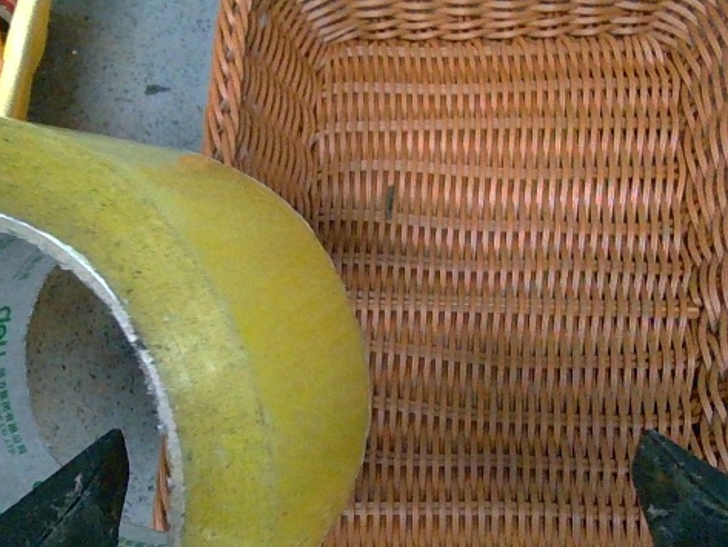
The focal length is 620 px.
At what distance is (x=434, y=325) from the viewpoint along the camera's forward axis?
10.72 inches

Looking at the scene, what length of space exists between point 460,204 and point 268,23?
0.121 m

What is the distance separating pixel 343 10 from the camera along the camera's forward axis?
0.308 metres

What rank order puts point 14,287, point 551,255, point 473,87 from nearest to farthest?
point 14,287 → point 551,255 → point 473,87

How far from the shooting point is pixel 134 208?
9.3cm

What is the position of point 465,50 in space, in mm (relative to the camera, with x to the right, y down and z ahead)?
(50, -110, 314)

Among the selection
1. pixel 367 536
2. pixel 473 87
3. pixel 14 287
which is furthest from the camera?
pixel 473 87

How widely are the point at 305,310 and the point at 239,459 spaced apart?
0.109 ft

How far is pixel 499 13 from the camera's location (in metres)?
0.307

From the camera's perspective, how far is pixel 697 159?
11.21 inches

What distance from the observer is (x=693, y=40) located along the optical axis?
0.298 metres

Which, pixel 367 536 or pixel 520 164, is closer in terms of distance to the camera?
pixel 367 536

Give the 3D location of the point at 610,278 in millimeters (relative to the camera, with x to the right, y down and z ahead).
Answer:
(107, 2, 277)

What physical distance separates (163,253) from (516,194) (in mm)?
223

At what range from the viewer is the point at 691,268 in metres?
0.276

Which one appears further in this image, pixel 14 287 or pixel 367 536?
pixel 367 536

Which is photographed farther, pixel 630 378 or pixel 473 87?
pixel 473 87

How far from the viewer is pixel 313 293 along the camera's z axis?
0.122m

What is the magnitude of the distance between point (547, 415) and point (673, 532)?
174 mm

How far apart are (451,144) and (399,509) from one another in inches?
6.61

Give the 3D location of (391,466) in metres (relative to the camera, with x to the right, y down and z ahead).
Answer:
(0.012, 0.082, 0.257)

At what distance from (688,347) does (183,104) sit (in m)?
0.270

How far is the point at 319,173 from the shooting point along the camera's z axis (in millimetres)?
299
